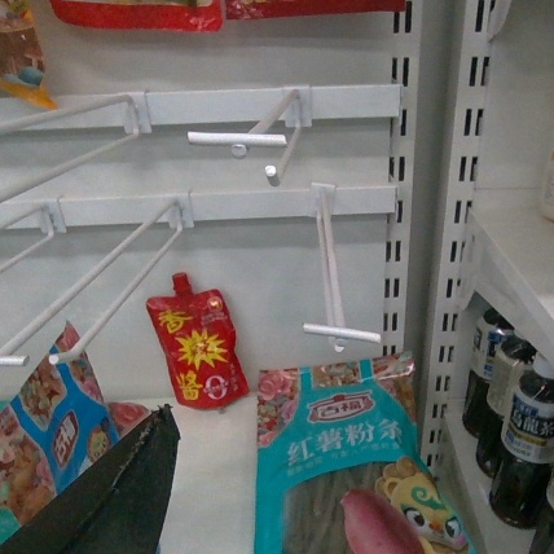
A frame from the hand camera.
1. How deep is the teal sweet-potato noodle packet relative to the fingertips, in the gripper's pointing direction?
approx. 23.6 centimeters
